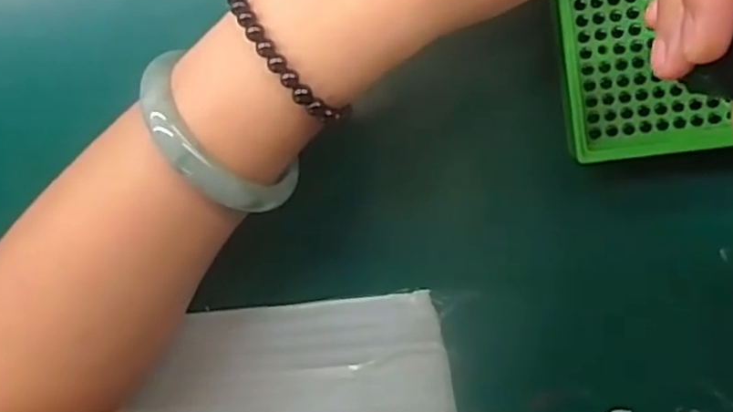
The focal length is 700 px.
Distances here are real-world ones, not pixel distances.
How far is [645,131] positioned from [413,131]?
9.3 cm

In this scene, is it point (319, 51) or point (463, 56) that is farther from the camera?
point (463, 56)

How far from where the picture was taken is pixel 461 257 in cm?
30.5

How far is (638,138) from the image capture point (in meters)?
0.261

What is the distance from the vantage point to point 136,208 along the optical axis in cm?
22.8

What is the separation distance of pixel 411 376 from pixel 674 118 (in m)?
0.149

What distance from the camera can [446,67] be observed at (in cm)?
29.3

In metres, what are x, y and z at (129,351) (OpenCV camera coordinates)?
(-0.090, 0.054, 0.273)

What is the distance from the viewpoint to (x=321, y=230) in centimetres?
31.2

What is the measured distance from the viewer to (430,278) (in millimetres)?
308

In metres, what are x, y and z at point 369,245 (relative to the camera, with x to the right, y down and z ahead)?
(0.001, 0.017, 0.311)

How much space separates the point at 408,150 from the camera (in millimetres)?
304

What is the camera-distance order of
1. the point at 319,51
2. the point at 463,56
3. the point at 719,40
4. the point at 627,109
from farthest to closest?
the point at 463,56
the point at 627,109
the point at 319,51
the point at 719,40

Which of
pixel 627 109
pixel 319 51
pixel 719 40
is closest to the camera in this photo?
pixel 719 40

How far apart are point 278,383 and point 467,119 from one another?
141 mm

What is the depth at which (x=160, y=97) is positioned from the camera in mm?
219

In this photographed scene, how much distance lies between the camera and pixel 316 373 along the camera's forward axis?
312 mm

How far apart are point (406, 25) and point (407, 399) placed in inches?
6.72

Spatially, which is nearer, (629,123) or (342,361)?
(629,123)

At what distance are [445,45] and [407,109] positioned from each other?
0.104 ft

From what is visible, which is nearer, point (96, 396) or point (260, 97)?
point (260, 97)

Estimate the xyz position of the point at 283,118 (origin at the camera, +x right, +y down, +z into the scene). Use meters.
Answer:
(-0.026, -0.027, 0.213)

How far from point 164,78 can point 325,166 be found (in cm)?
9.8
